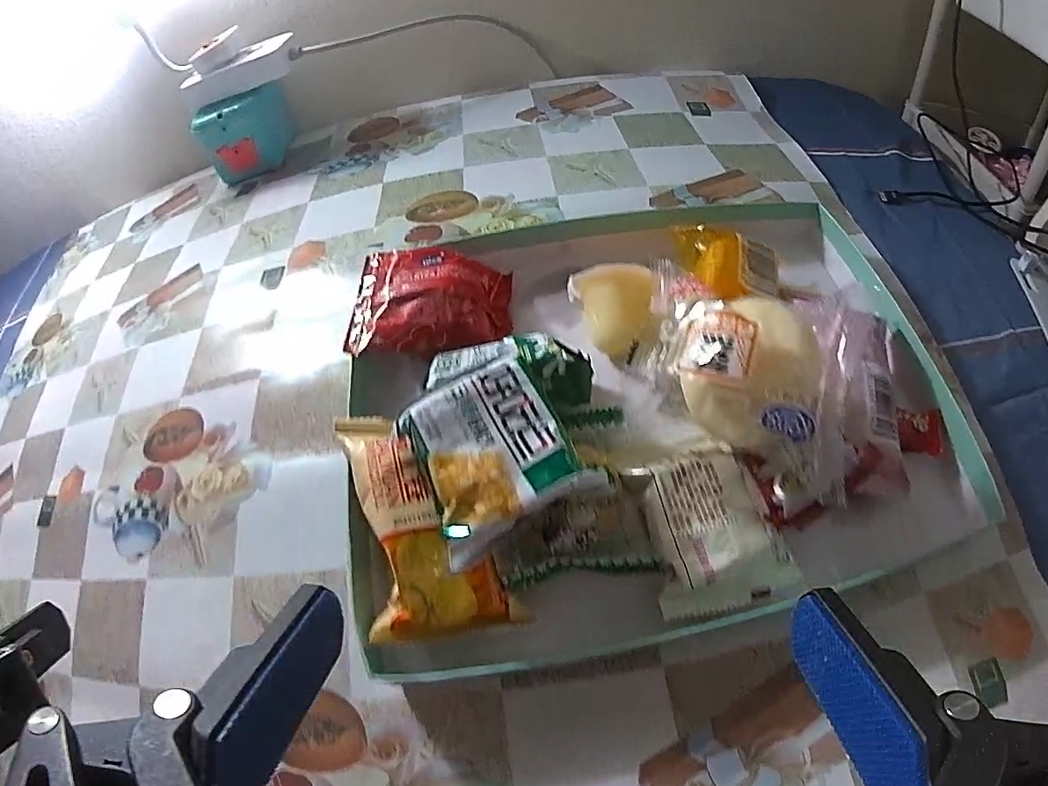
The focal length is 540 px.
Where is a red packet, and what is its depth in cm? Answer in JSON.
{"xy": [430, 304], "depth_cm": 26.4}
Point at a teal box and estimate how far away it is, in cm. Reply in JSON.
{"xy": [241, 133], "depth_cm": 38.2}
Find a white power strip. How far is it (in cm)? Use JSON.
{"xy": [236, 62], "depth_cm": 33.0}
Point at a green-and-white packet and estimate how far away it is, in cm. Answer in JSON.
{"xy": [505, 440], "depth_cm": 19.7}
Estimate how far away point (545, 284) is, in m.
0.32
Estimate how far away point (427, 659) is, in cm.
20.5
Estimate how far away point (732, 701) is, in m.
0.20
